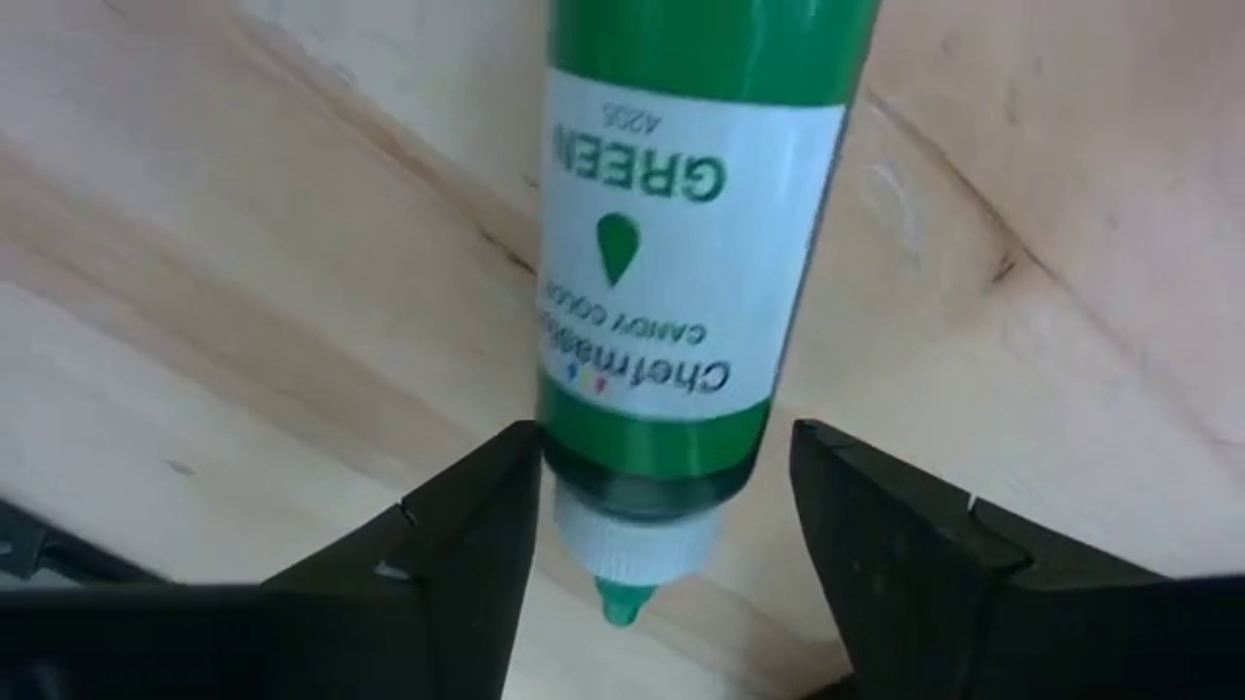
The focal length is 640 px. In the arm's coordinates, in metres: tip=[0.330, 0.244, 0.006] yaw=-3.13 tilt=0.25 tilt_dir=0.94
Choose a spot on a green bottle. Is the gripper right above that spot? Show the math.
Green bottle: at (703, 86)
Spot straight below the gripper: (680, 453)
Error right in the image ≈ 0.001 m
Error up in the image ≈ 0.063 m
Image right, in the arm's axes = (cos(yaw), sin(yaw)) = (cos(-3.13), sin(-3.13)) = (-1.000, -0.012)
Image up, in the arm's axes = (-sin(yaw), cos(yaw)) = (0.012, -1.000)
Move = error right × image right + error up × image up = 0.001 × (-1.000, -0.012) + 0.063 × (0.012, -1.000) = (0.000, -0.063) m
Target = tip + move = (0.330, 0.244) + (0.000, -0.063) = (0.330, 0.181) m
Distance to move = √(0.000² + (-0.063)²) = 0.063 m
Lined up (within 0.02 m)? 0.063 ≥ 0.02, so no
